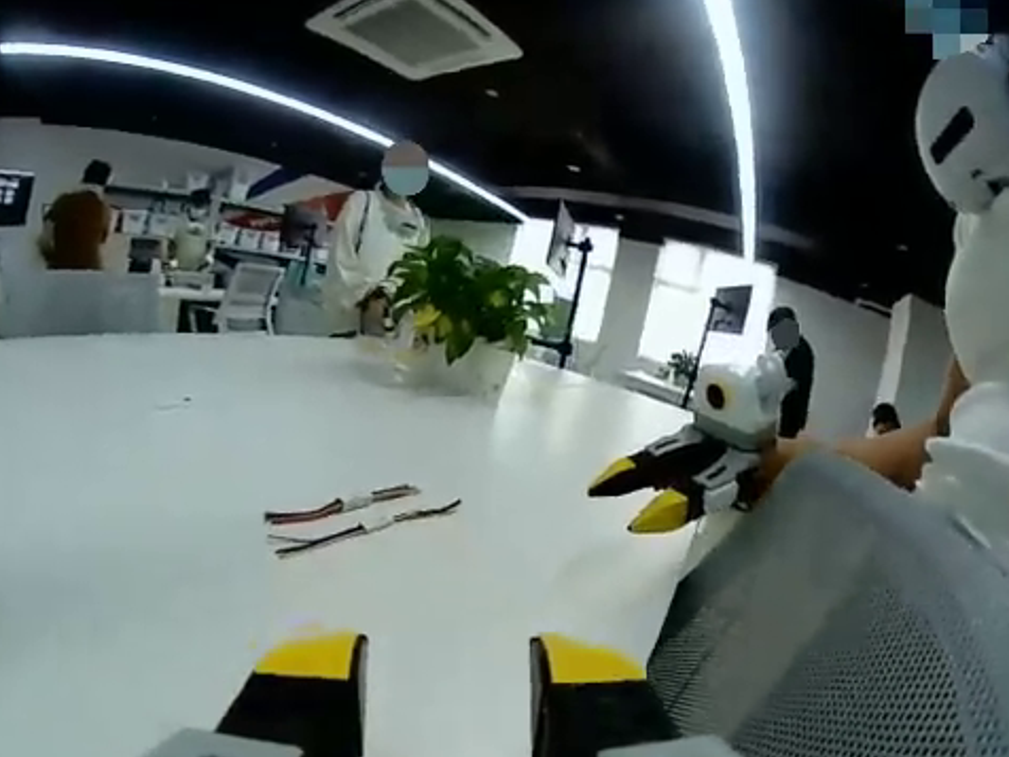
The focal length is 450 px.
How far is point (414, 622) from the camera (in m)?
0.250
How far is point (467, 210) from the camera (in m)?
5.926
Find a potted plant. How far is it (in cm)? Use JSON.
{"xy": [471, 310], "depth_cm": 86.2}
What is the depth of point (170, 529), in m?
0.269
